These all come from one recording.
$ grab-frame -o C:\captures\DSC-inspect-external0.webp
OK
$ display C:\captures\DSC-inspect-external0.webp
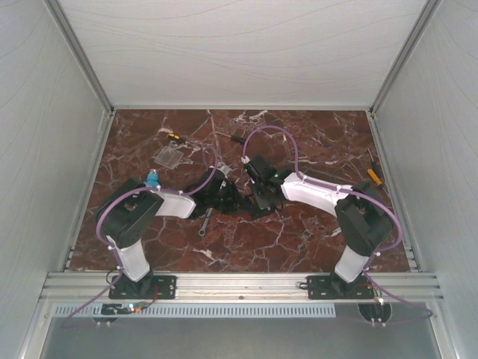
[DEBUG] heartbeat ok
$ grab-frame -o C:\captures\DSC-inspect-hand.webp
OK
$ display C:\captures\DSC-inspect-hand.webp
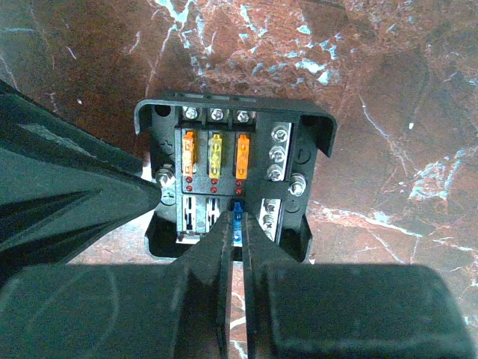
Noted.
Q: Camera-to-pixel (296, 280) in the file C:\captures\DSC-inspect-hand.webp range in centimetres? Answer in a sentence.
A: The range from the camera to pixel (296, 280) in the file C:\captures\DSC-inspect-hand.webp is 4.0 centimeters.
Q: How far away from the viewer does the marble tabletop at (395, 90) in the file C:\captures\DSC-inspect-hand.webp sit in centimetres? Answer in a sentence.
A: The image puts the marble tabletop at (395, 90) in the file C:\captures\DSC-inspect-hand.webp at a depth of 15.1 centimeters.
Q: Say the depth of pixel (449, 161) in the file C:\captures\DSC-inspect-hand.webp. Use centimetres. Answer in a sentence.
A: Along the camera's viewing axis, pixel (449, 161) in the file C:\captures\DSC-inspect-hand.webp is 16.9 centimeters out.
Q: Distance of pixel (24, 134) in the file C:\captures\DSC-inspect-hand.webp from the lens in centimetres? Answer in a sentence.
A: Pixel (24, 134) in the file C:\captures\DSC-inspect-hand.webp has a depth from the camera of 9.0 centimeters.
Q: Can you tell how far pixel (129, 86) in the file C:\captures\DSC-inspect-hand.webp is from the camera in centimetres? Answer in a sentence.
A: The distance from the camera to pixel (129, 86) in the file C:\captures\DSC-inspect-hand.webp is 14.9 centimeters.
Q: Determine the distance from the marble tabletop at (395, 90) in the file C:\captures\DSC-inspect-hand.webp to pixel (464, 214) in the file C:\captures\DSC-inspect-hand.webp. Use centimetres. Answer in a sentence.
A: The 3D distance between the marble tabletop at (395, 90) in the file C:\captures\DSC-inspect-hand.webp and pixel (464, 214) in the file C:\captures\DSC-inspect-hand.webp comes to 9.9 centimeters.
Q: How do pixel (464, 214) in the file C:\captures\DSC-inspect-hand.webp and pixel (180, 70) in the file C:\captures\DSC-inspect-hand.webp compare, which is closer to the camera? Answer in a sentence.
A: Of the two, pixel (464, 214) in the file C:\captures\DSC-inspect-hand.webp and pixel (180, 70) in the file C:\captures\DSC-inspect-hand.webp, the one nearest the camera is pixel (180, 70) in the file C:\captures\DSC-inspect-hand.webp.
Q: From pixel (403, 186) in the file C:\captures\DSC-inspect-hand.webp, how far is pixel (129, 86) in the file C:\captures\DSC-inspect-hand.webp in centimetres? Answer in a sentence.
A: Pixel (403, 186) in the file C:\captures\DSC-inspect-hand.webp and pixel (129, 86) in the file C:\captures\DSC-inspect-hand.webp are 16.6 centimeters apart.
